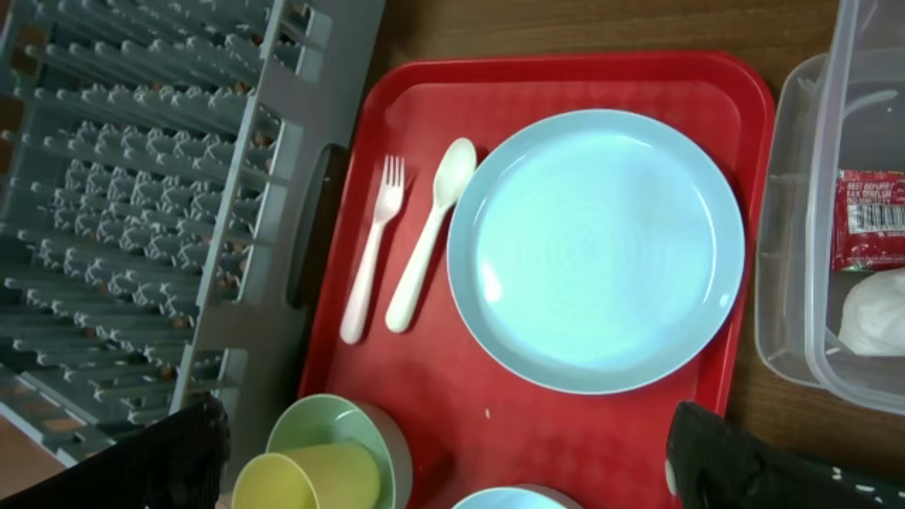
From the lens, the white tissue near 871,334 is about 220 mm away.
The range from the camera to the plate near 596,249 is 302 mm.
The true width of the plate near 596,249 is 183 mm.
